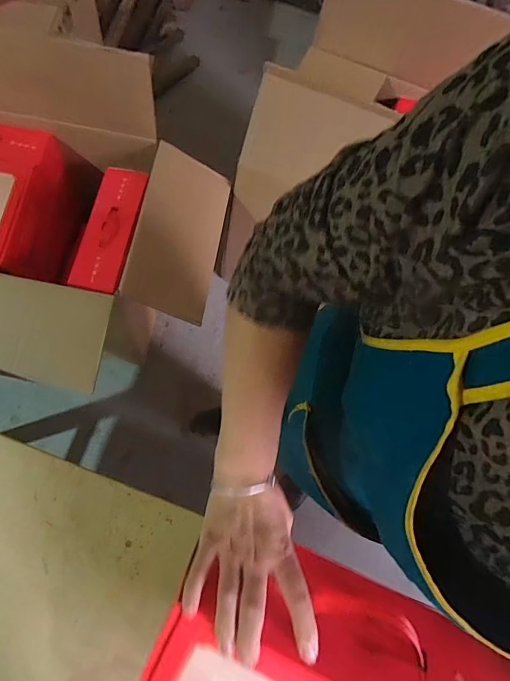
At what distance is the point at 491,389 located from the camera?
22.8 centimetres

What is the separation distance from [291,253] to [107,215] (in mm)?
814

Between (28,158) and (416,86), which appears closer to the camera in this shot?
(28,158)

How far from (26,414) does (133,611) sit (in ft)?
3.041

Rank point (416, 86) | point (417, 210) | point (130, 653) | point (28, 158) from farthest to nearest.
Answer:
1. point (416, 86)
2. point (28, 158)
3. point (130, 653)
4. point (417, 210)

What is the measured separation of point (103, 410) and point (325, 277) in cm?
119.6

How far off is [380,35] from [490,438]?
45.89 inches

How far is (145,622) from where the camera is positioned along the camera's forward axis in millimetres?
596

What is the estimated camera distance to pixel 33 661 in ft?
1.783

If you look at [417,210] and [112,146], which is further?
[112,146]

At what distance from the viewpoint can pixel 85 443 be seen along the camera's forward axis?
1.309 meters

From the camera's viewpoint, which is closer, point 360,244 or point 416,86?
point 360,244

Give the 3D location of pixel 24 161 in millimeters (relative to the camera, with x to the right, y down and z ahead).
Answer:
(-565, -436, 955)

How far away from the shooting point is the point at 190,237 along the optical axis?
3.711ft

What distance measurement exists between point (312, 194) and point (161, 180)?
0.849 m

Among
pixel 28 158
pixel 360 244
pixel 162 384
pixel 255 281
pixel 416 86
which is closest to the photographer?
pixel 360 244

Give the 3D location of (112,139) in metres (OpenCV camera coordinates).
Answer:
(-0.373, -0.514, 1.049)

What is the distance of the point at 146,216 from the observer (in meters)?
1.065

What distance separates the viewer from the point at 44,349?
86.6 cm

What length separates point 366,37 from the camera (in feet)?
3.642

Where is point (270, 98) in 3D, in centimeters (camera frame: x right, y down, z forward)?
(2.0, -49.9, 90.4)

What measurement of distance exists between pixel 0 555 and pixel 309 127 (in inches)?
40.27

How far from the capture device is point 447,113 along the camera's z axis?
0.219m
